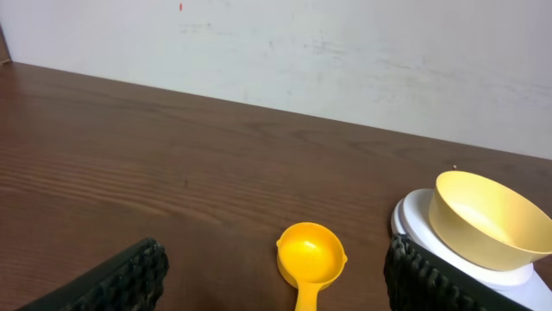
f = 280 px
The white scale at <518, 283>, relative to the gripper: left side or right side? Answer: right
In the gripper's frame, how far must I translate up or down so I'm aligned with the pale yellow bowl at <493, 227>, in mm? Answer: down 148 mm
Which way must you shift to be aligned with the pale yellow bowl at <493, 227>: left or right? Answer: right
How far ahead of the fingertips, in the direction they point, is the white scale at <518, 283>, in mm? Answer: 119 mm
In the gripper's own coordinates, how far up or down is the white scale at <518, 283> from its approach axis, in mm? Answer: down 160 mm
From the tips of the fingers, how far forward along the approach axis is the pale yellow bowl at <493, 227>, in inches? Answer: 7.3 in
